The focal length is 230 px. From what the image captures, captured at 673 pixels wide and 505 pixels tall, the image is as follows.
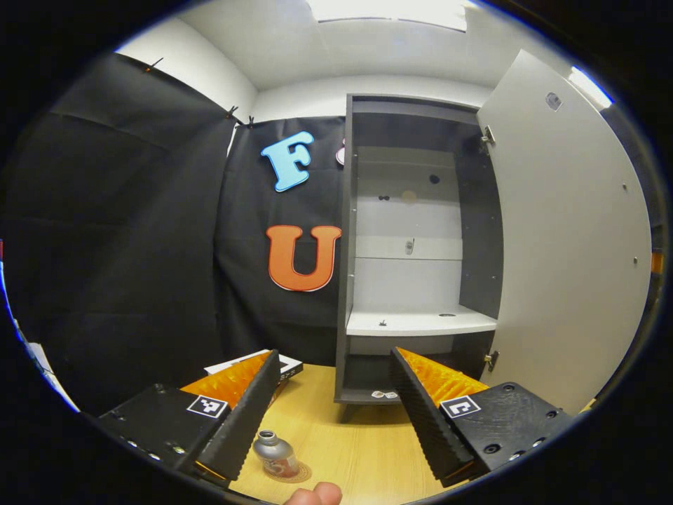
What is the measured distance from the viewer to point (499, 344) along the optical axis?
13.44 inches

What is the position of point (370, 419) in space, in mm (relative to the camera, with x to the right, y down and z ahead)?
(87, 501, 431)

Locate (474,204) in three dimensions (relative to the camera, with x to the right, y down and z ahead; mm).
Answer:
(383, -153, 528)

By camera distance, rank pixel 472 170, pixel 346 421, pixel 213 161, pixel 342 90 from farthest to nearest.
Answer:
1. pixel 342 90
2. pixel 213 161
3. pixel 472 170
4. pixel 346 421

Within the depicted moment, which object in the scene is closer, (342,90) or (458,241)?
(458,241)

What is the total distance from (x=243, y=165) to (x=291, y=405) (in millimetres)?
1095

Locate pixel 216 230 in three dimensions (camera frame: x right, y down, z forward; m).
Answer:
(-0.521, -0.109, 0.869)

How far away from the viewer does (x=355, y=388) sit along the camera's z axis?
1.446 feet

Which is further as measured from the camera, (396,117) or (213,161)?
(213,161)

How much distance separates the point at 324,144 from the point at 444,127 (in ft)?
1.99

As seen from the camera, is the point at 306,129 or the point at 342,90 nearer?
the point at 306,129

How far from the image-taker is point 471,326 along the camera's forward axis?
0.37 metres

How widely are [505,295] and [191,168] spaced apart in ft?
3.69

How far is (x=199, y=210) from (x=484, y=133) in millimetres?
1008

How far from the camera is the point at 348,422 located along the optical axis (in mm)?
422

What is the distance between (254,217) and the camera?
0.90m

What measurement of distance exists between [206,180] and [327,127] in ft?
2.05

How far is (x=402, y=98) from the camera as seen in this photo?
415 millimetres

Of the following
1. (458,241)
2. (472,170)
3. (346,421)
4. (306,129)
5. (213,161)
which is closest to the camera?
(346,421)

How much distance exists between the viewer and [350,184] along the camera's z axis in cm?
42.0

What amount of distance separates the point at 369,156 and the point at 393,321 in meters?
0.60

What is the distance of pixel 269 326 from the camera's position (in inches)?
33.39

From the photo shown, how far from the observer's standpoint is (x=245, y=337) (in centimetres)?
88.1
